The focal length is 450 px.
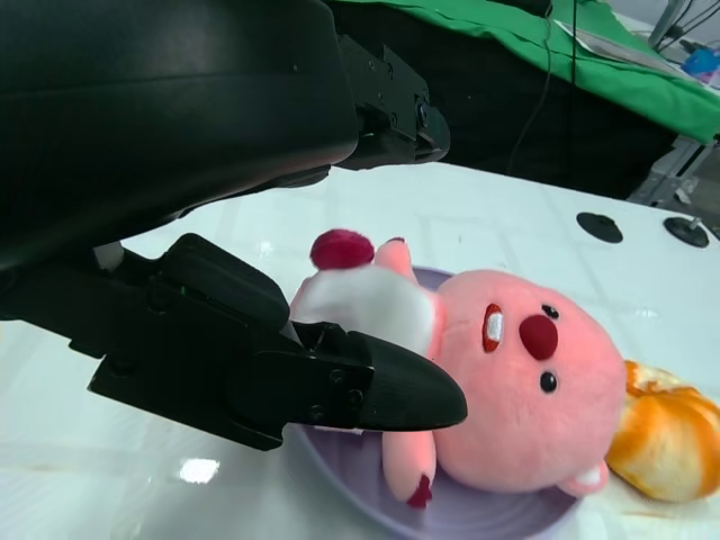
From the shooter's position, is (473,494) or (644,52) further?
(644,52)

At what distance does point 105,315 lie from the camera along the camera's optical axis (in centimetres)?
8.0

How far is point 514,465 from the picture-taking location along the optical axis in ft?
0.651

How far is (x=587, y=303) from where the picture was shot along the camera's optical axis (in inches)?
16.04

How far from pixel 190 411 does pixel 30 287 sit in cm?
3.7

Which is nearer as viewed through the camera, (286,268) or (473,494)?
(473,494)

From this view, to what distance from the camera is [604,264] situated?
460 millimetres

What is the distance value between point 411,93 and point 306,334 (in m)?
0.082

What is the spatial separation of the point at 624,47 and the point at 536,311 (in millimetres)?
914

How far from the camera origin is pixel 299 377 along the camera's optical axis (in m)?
0.099

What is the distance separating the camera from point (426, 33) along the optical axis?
714mm

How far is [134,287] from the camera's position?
0.268ft

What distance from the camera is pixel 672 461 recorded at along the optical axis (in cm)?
25.7

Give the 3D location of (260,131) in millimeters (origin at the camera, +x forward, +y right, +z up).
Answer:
(71, -17, 22)

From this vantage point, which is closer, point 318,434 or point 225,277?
point 225,277

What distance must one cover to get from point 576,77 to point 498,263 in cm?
49.6

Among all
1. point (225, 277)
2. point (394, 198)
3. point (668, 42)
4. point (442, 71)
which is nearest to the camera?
point (225, 277)

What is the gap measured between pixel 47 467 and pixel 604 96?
85.8 cm

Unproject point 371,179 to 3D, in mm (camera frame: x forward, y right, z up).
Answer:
(482, 6, 98)

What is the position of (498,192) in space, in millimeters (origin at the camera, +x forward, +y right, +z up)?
(525, 156, 91)

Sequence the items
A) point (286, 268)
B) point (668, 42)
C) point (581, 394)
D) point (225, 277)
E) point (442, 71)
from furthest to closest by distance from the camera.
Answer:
1. point (668, 42)
2. point (442, 71)
3. point (286, 268)
4. point (581, 394)
5. point (225, 277)

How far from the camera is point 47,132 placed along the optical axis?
5.5 cm
